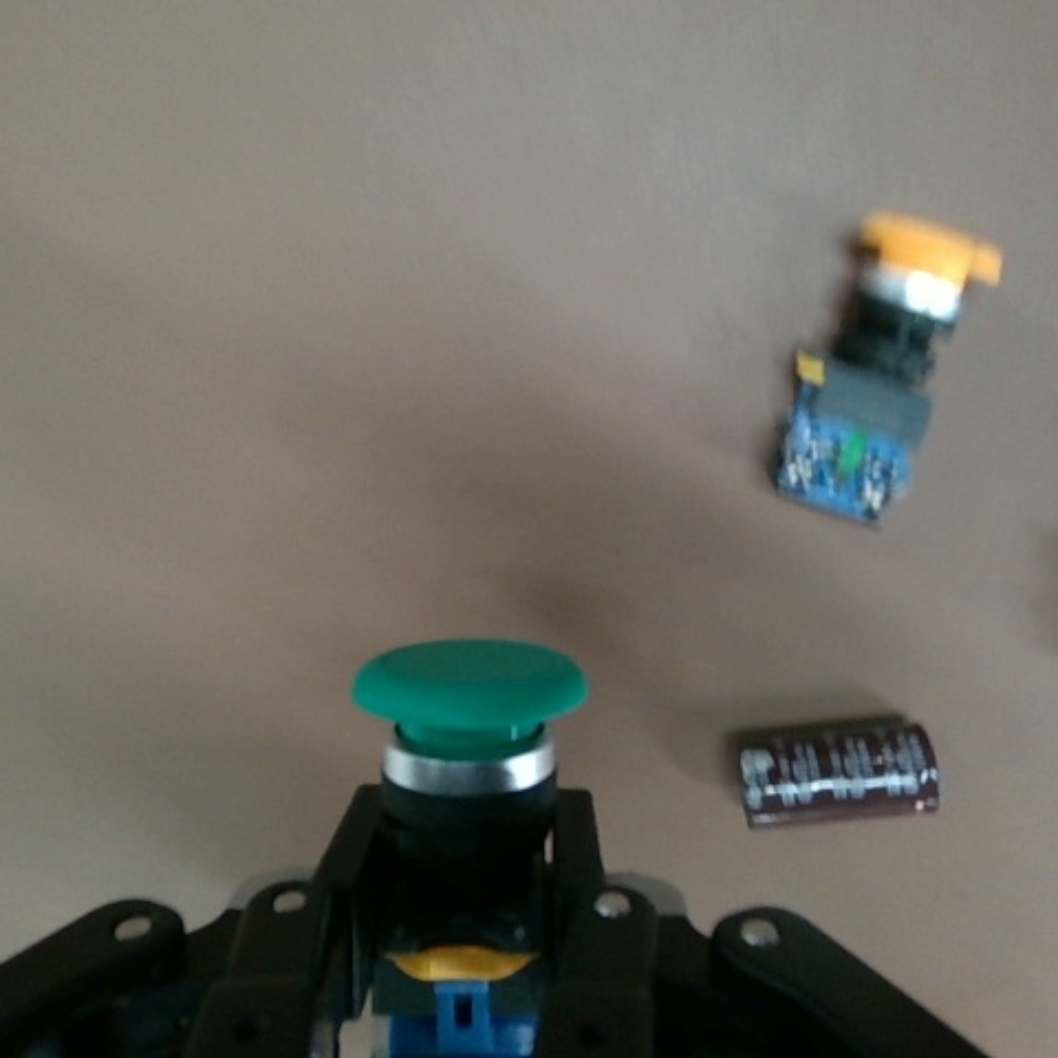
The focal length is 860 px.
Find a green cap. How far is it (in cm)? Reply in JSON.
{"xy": [472, 679], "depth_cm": 14.1}
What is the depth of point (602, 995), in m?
0.093
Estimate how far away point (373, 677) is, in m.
0.143
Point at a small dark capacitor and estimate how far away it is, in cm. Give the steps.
Pixel: (836, 772)
Edge pixels: (739, 778), (936, 761)
Apparent size = √((936 − 739)² + (778 − 761)²) = 198 px
Actual size ≈ 6.2 cm
Distance from the camera = focal length × actual size / apparent size = 860 × 6.2 / 198 = 26.9 cm
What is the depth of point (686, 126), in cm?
24.8
